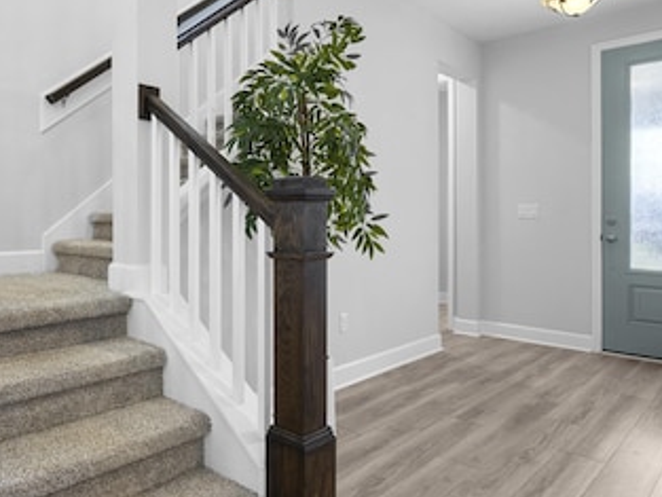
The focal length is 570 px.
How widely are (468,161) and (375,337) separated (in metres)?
2.14

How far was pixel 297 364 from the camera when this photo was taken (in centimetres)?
165

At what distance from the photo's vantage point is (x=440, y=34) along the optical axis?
470cm

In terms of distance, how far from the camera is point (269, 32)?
10.2 feet

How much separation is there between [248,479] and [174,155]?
119 centimetres

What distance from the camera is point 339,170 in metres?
2.62

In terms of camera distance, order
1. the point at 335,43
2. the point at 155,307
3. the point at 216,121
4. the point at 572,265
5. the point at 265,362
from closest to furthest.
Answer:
1. the point at 265,362
2. the point at 155,307
3. the point at 335,43
4. the point at 216,121
5. the point at 572,265

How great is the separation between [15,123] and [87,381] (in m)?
1.84

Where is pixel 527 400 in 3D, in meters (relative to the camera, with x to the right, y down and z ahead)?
(1.07, 0.86, 3.55)

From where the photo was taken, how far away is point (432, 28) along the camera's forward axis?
4.58m

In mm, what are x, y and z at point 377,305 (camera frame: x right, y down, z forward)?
(273, 380, 4010)

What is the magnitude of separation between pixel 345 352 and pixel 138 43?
229 centimetres

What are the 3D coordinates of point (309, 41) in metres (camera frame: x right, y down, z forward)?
(-0.16, -1.28, 3.44)

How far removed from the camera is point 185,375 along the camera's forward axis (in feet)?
6.41

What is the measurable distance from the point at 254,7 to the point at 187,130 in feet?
4.53

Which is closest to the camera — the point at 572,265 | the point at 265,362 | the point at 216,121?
the point at 265,362

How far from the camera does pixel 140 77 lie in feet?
7.21

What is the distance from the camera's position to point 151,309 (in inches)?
81.8

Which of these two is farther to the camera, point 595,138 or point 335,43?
point 595,138

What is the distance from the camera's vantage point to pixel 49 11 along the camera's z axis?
2.97 meters

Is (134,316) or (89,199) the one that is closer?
(134,316)

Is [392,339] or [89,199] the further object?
[392,339]

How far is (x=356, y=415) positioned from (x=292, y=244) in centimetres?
176
